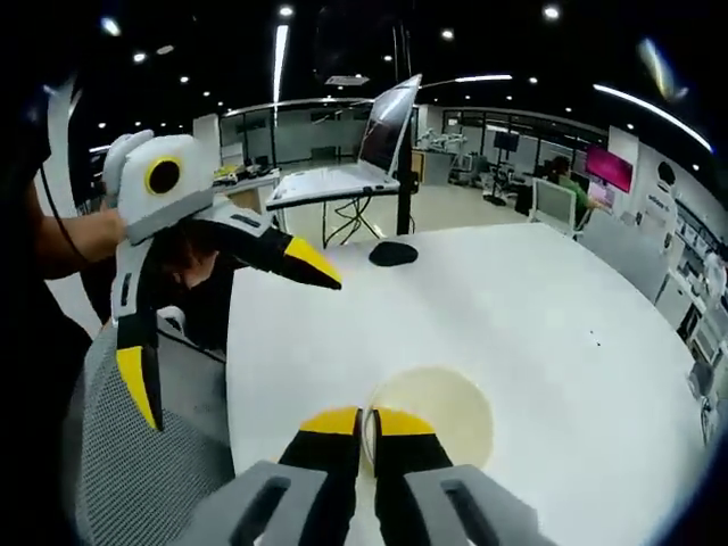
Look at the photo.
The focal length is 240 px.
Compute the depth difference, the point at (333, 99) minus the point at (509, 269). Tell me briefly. by 388.1 centimetres
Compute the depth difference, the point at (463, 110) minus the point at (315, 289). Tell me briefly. by 376.6 centimetres
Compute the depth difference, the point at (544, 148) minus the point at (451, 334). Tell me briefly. by 275.4 centimetres
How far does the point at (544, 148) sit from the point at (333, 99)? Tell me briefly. It's about 485.9 centimetres.
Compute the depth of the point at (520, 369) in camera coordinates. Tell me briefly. The depth is 27.7 centimetres.
